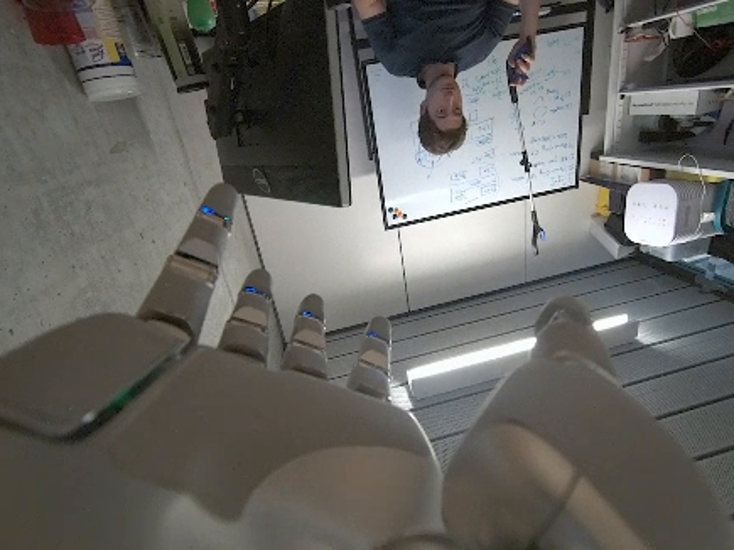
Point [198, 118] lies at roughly 178 centimetres from the camera.
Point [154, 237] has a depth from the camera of 102 centimetres.
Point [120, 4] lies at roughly 90 centimetres from the camera.
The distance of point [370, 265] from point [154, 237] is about 153 centimetres.
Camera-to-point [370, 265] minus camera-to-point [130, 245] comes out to 153 centimetres.
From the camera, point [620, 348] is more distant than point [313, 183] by 110 centimetres.
